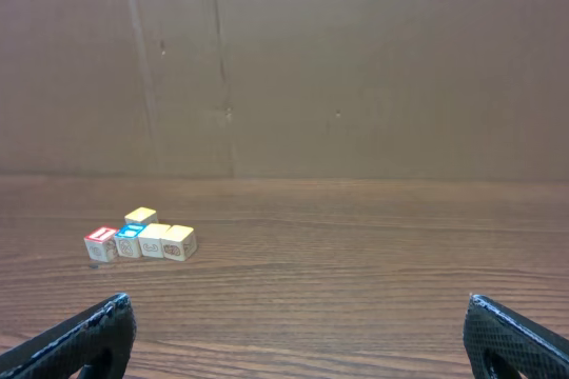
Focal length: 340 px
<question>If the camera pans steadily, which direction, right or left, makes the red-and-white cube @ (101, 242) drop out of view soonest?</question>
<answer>right</answer>
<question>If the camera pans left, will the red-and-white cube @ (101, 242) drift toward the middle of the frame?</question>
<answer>yes</answer>
